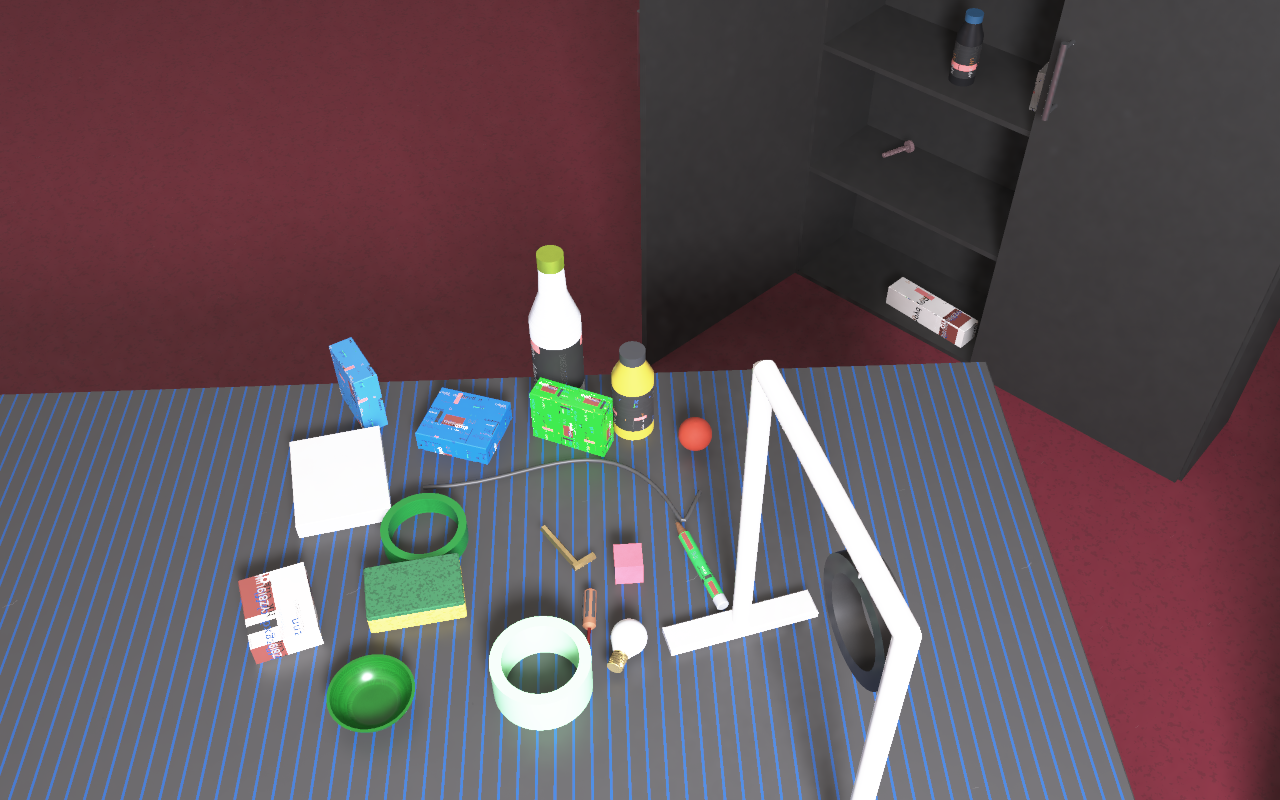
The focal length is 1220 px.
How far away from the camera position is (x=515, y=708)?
1.163 m

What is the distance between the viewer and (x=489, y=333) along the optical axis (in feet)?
8.183

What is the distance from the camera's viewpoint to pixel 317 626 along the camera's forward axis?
4.045 feet

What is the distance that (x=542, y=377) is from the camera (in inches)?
56.12

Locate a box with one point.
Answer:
(280, 613)

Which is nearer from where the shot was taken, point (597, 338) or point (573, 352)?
point (573, 352)

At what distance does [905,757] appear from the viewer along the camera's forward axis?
116.1cm

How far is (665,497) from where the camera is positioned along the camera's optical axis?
4.519 feet

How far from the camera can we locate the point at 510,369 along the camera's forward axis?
2.421 meters

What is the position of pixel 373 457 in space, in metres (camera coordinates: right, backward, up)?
(-0.306, -1.399, -0.066)

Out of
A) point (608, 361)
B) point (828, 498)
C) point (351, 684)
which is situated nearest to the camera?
point (828, 498)

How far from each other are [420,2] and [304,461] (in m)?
2.386

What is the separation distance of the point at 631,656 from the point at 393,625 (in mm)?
249

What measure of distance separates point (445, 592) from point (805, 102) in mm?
1381

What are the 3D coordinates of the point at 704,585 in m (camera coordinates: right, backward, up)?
(0.068, -1.293, -0.197)

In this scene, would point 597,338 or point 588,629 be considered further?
point 597,338

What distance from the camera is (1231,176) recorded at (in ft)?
5.945

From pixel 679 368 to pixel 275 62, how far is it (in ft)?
5.119
